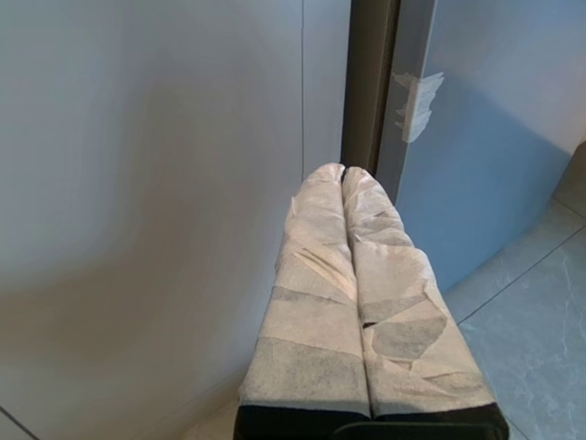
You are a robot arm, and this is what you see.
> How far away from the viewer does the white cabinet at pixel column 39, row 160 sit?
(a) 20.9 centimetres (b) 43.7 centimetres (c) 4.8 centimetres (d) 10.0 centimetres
(b) 43.7 centimetres
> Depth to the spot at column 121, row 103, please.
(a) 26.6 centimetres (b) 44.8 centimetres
(b) 44.8 centimetres
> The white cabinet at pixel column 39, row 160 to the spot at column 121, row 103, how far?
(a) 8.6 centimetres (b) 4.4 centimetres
(a) 8.6 centimetres
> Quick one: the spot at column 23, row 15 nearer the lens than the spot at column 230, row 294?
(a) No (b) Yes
(b) Yes
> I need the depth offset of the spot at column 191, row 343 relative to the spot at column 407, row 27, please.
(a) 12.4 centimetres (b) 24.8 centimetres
(b) 24.8 centimetres
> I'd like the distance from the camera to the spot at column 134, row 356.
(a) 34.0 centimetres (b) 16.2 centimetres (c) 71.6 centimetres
(c) 71.6 centimetres
